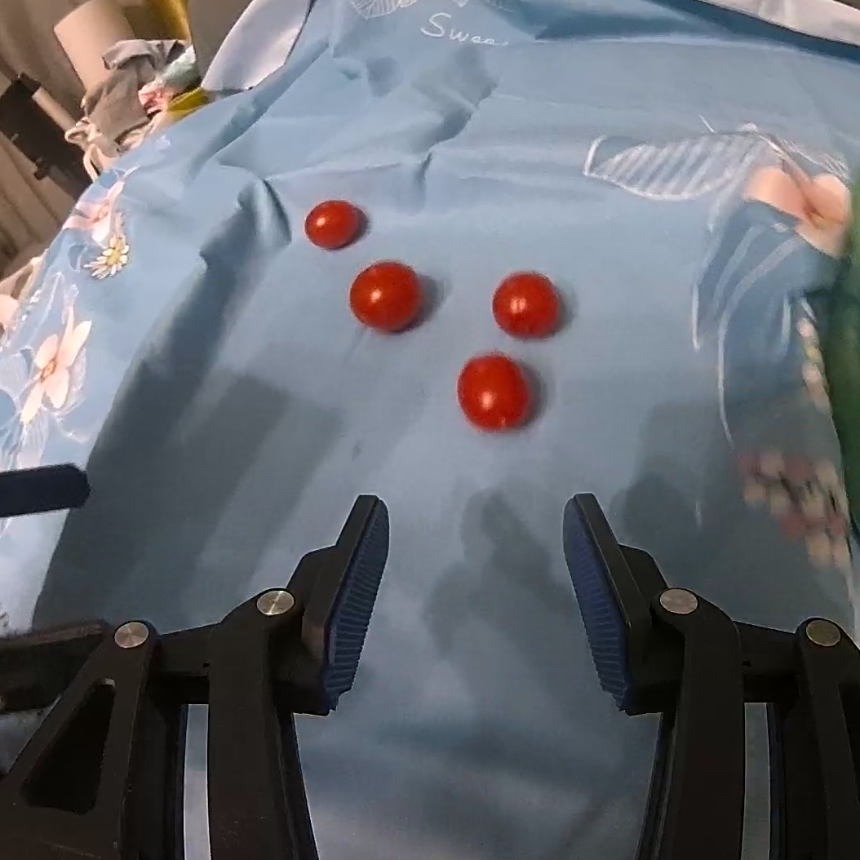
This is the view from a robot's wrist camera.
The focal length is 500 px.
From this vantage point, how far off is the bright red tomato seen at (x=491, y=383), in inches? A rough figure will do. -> I'd estimate 7 in.
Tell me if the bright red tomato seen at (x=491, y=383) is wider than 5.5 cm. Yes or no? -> no
